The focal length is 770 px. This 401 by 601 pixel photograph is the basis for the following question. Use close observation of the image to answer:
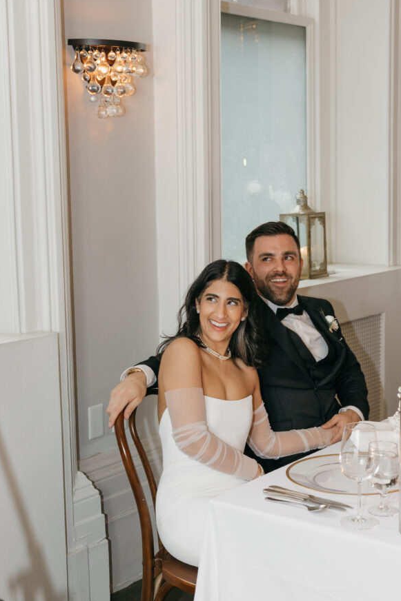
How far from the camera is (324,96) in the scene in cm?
396

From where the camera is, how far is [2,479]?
213 centimetres

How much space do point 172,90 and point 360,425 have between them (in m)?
1.58

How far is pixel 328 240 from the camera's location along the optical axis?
4.10 metres

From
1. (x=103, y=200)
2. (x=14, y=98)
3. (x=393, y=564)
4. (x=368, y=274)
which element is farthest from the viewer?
(x=368, y=274)

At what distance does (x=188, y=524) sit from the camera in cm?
194

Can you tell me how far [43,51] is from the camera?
2.20m

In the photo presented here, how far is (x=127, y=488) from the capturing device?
2.71 metres

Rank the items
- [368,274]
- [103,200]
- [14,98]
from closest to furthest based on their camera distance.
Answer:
[14,98], [103,200], [368,274]

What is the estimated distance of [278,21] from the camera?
3641mm

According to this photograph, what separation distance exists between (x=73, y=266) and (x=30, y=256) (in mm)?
242

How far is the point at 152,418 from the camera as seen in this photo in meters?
2.82

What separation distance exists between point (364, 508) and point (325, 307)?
1265mm

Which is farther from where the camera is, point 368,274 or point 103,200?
point 368,274

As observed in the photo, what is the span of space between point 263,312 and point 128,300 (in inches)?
21.0

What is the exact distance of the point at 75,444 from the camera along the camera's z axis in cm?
246

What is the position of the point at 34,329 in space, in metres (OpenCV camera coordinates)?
(-0.49, 0.09, 2.29)

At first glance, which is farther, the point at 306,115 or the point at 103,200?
the point at 306,115

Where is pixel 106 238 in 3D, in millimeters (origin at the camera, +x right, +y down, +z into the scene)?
(-316, -208, 2586)

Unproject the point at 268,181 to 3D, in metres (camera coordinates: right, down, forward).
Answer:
(0.32, -0.57, 3.66)

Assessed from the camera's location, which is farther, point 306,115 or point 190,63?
point 306,115

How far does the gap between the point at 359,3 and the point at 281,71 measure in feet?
1.94

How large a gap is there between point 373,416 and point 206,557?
2332 millimetres
